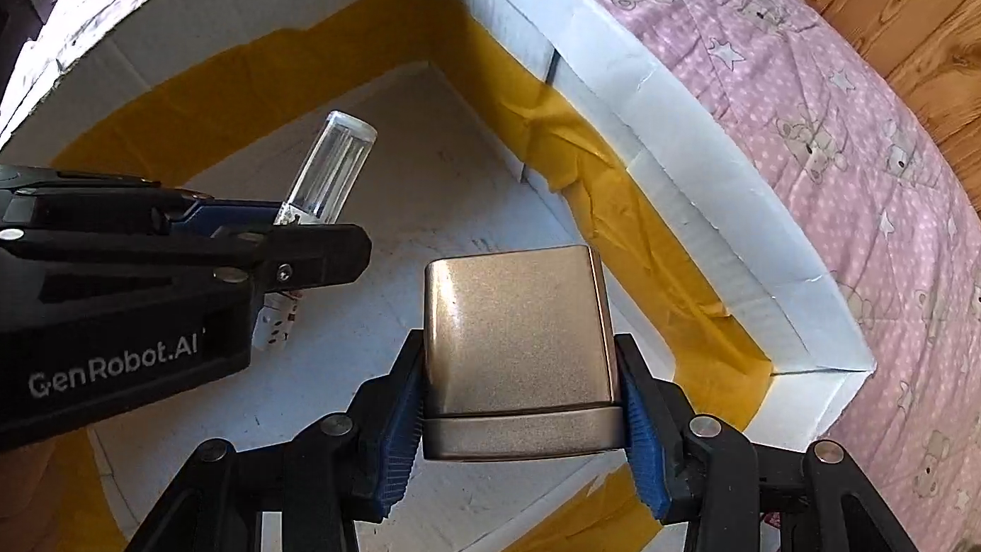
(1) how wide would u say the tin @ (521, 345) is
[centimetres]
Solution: about 4.5 centimetres
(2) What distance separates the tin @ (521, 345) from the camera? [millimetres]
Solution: about 99 millimetres
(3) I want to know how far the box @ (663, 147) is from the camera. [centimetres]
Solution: about 10.8 centimetres
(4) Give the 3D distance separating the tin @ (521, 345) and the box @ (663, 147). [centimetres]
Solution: about 6.1 centimetres
